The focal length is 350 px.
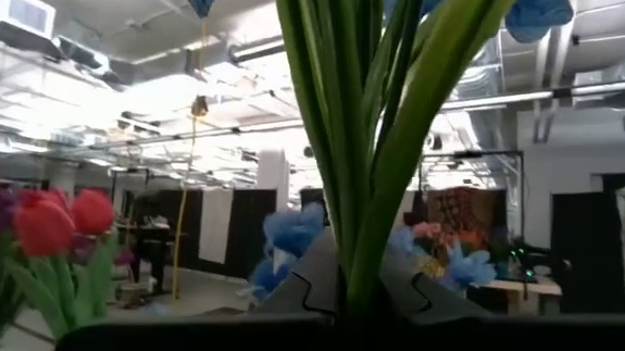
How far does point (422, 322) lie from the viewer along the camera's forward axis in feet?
0.18

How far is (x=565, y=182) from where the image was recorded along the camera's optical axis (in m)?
3.93

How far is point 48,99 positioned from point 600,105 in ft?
21.36

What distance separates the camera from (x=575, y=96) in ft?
12.72

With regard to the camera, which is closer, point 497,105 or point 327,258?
point 327,258

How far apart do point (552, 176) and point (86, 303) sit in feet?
15.43

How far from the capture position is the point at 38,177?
4.52 metres

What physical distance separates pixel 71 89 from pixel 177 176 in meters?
1.66

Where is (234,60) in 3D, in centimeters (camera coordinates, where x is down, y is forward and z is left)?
(-129.2, 396.5, 88.0)

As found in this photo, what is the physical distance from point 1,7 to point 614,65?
6178mm

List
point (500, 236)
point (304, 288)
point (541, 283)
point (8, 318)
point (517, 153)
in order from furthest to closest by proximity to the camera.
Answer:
point (517, 153), point (500, 236), point (541, 283), point (8, 318), point (304, 288)

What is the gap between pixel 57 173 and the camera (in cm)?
462.9

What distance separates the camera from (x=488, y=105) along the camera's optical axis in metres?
4.22

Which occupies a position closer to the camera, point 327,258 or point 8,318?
point 327,258

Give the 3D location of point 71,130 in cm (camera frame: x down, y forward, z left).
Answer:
(-60.0, 470.8, 326.2)

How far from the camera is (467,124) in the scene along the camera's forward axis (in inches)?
172.63

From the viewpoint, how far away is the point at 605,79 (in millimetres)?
3782

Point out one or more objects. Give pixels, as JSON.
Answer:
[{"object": "blue blooms", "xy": [535, 12]}]
